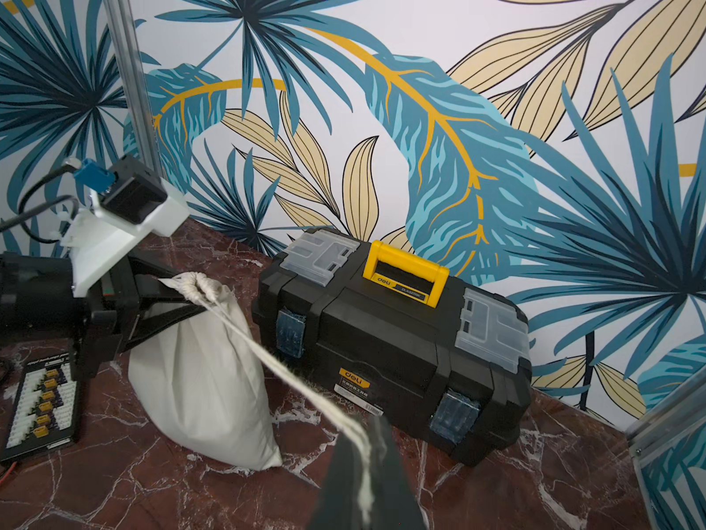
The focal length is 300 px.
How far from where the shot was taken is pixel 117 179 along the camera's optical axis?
21.8 cm

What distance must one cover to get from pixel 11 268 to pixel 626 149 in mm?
644

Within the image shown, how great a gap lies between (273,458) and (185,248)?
1.739ft

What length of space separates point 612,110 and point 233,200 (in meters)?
0.734

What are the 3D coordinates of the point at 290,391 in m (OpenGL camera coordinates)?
(-0.103, -0.196, -0.504)

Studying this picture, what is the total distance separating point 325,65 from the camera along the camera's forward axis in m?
0.507

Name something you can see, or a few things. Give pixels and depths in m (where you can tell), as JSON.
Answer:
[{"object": "white drawstring", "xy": [277, 362]}, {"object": "black connector board", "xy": [43, 403], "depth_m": 0.418}]

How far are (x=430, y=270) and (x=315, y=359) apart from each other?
21.9 centimetres

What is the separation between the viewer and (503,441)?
1.239ft

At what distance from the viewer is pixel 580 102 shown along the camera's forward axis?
1.277 feet

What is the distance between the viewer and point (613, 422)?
0.570 meters

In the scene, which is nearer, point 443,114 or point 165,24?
point 443,114

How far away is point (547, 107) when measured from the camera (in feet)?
1.334

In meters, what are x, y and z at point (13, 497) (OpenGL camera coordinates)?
(-0.389, -0.248, -0.359)

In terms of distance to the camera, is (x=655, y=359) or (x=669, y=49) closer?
(x=669, y=49)

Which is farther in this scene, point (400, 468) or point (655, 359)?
point (655, 359)

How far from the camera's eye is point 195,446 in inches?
14.09

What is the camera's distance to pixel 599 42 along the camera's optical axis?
0.357 m
